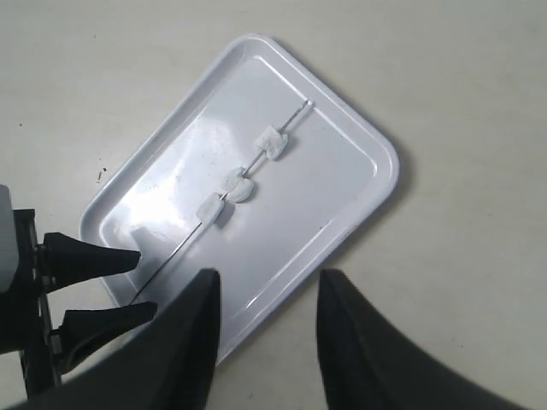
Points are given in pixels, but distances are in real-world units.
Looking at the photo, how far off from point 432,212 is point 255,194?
0.136 m

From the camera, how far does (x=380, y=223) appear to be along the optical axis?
1.002 feet

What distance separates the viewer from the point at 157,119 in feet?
1.317

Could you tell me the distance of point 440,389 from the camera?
0.213 feet

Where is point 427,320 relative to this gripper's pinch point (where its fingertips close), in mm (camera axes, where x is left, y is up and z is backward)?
(-105, -57, -163)

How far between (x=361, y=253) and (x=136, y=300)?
20.2cm

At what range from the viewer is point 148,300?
36.8 cm

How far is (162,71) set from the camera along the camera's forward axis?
40.9 centimetres

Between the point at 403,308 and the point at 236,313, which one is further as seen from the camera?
the point at 236,313

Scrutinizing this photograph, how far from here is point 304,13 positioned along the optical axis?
0.359 m

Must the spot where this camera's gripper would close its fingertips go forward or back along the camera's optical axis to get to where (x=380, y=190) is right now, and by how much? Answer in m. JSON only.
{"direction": "forward", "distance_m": 0.181}

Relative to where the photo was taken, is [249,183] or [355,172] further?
[249,183]

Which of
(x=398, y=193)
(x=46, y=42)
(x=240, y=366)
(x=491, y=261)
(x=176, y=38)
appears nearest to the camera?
(x=491, y=261)

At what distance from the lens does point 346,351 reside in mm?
87

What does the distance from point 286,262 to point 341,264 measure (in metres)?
0.042

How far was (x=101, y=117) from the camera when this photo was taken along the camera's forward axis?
1.409 feet

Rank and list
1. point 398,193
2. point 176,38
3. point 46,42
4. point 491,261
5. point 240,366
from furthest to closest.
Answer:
point 46,42 → point 176,38 → point 240,366 → point 398,193 → point 491,261

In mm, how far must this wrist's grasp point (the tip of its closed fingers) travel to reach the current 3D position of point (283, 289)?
202

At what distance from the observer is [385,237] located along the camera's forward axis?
0.993 feet

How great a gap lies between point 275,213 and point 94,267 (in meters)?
0.145

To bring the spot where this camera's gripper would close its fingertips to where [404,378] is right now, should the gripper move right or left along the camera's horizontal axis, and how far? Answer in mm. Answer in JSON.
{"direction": "right", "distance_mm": 22}

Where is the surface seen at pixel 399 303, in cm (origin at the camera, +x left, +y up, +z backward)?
(-8.8, -8.0, -29.2)

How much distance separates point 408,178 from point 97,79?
0.329m

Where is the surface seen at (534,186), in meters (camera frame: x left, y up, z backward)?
(-0.168, 0.001, -0.272)

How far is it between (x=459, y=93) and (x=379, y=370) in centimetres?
27.4

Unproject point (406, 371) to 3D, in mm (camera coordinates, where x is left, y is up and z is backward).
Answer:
(-22, -31, -71)

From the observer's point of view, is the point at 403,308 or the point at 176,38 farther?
the point at 176,38
